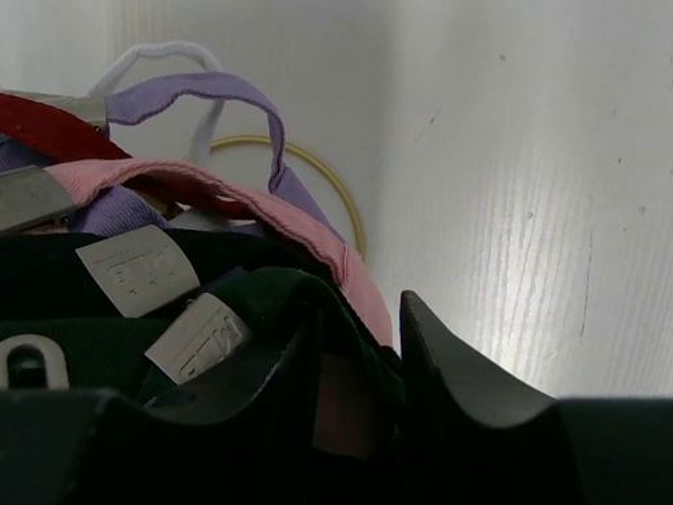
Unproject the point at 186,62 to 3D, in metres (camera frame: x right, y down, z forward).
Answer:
(-0.092, -0.117, 0.319)

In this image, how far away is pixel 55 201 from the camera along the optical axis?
13.0 cm

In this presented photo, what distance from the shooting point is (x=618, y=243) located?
0.298 metres

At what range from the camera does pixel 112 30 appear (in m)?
0.326

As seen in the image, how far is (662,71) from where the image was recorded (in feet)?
0.891

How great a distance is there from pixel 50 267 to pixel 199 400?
6.3 centimetres

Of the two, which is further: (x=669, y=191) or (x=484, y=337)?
(x=484, y=337)

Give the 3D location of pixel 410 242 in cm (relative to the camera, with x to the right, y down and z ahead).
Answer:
(4.5, -0.7, 32.1)

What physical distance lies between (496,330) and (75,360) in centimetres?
27.0

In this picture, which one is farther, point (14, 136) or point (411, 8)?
point (411, 8)

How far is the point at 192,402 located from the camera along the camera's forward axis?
74mm

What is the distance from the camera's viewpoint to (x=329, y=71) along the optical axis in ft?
1.000

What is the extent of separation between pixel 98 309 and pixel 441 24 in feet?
0.814

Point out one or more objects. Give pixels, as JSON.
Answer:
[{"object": "thin gold wire stand", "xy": [335, 179]}]

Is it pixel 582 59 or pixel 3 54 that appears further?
pixel 3 54

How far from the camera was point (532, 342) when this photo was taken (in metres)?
0.324

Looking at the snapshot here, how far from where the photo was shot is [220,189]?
0.155 metres

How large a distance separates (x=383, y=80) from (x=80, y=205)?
0.688 ft
